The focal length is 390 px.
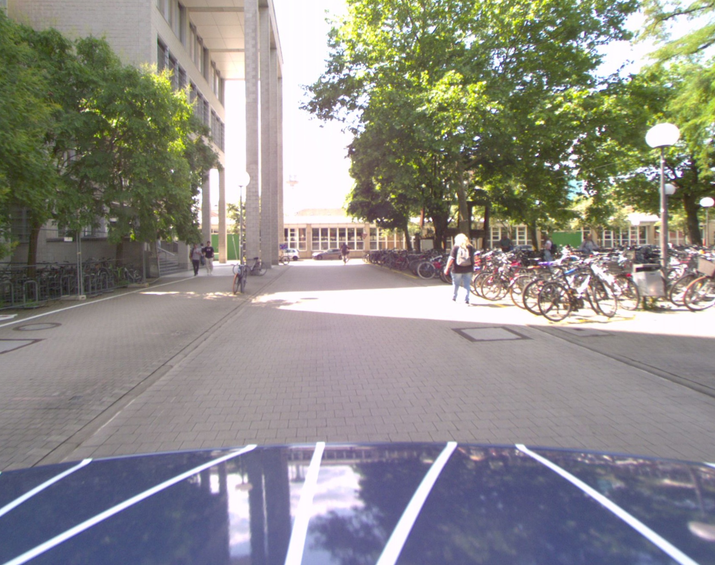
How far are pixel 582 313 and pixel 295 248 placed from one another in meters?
40.8

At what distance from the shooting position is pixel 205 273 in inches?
899

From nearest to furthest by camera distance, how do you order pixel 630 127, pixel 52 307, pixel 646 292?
pixel 646 292 < pixel 52 307 < pixel 630 127

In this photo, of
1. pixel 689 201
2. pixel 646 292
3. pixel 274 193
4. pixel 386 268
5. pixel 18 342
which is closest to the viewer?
pixel 18 342

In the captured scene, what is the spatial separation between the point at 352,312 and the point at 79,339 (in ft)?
18.4

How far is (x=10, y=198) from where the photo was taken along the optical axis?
681cm

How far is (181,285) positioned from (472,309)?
1151 cm

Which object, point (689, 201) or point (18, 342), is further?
point (689, 201)

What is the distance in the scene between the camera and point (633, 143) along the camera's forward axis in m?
15.0

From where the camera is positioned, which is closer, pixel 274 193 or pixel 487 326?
pixel 487 326

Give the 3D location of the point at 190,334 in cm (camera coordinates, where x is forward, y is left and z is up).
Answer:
(716, 318, -98)

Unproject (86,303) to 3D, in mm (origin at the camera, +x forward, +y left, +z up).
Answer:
(10605, 7860, -617)

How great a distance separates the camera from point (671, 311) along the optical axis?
818 centimetres

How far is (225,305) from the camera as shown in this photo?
10.6 meters

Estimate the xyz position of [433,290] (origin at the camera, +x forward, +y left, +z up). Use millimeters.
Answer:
(12643, -2298, -218)

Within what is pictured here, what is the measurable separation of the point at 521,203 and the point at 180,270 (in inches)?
840

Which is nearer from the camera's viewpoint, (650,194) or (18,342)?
(18,342)

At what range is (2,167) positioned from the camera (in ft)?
20.8

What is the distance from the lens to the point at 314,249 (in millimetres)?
51462

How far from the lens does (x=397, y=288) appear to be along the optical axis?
13.6m

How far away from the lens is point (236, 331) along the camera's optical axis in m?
7.56

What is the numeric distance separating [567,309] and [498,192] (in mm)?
21333

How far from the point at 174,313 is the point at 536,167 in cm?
1998
